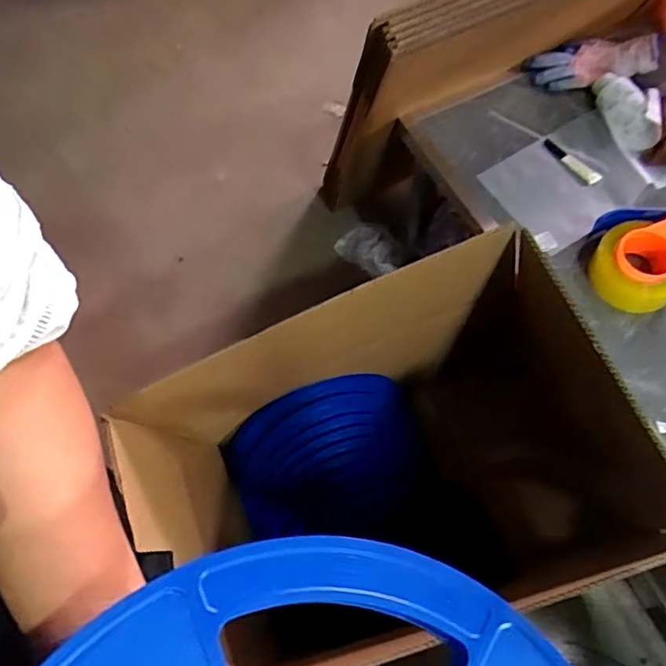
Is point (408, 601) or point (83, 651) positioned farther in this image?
point (408, 601)

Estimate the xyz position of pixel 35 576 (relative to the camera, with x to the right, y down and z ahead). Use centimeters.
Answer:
(-15.2, 12.4, 30.0)

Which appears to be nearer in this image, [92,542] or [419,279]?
[92,542]

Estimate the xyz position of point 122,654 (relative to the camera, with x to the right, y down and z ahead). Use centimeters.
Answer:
(-9.3, 14.2, 25.8)

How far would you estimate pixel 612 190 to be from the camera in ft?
2.882

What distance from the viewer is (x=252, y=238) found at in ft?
4.714

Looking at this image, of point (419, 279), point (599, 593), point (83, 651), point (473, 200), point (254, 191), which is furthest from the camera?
point (254, 191)

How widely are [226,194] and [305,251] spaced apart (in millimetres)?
316

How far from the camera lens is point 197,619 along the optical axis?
27.0 cm

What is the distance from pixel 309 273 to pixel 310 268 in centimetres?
1.4

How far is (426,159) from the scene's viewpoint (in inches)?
36.71

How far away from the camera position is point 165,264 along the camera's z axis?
4.631 ft

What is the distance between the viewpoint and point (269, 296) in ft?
4.368

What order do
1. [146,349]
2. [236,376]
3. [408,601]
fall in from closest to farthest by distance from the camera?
[408,601] → [236,376] → [146,349]

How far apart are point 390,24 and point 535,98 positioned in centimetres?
29.8

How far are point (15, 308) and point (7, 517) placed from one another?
10.7 cm

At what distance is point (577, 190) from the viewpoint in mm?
885

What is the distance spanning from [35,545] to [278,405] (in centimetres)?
62.8

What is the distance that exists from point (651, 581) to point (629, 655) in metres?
0.152

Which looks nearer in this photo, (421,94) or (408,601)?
(408,601)

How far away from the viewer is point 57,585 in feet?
0.988

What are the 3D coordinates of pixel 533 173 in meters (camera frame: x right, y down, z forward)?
(0.313, -0.249, 0.914)

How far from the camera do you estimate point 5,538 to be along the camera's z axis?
29.9 cm
